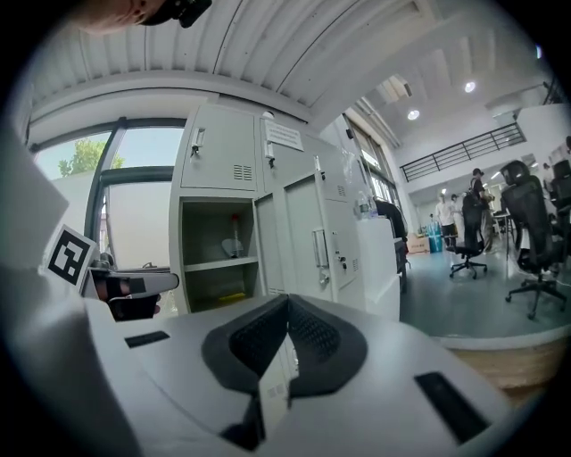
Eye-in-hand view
What's the distance from my viewpoint to pixel 238,232? Measure in cm. Just the number. Answer: 70.3
What's the distance from my viewpoint to the door at 273,240? Measure in cm. Just the number. Answer: 41.7
What's the distance from my viewpoint to pixel 281,234? Measure in cm. Just the number. Answer: 38.7
What's the distance from my viewpoint to pixel 260,117? Measure in cm. Just the number. Answer: 55.7
